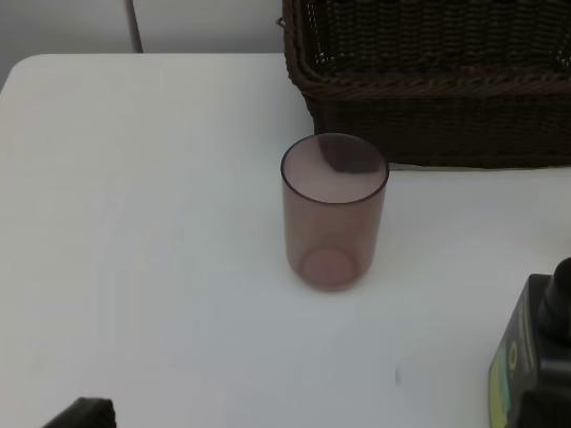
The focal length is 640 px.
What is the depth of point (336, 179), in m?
0.442
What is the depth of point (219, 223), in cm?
50.8
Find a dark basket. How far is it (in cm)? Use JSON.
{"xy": [468, 84], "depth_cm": 46.1}
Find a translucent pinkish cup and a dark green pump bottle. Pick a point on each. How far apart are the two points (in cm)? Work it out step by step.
Translucent pinkish cup: at (334, 174), depth ≈ 43.9 cm
Dark green pump bottle: at (553, 343), depth ≈ 31.4 cm
Offset across the image ≈ 14.0 cm
Depth offset = 43.9 - 31.4 = 12.5 cm
Distance = √(offset across the image² + depth offset²) = √(14.0² + 12.5²) = 18.8 cm
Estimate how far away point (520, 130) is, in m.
0.504
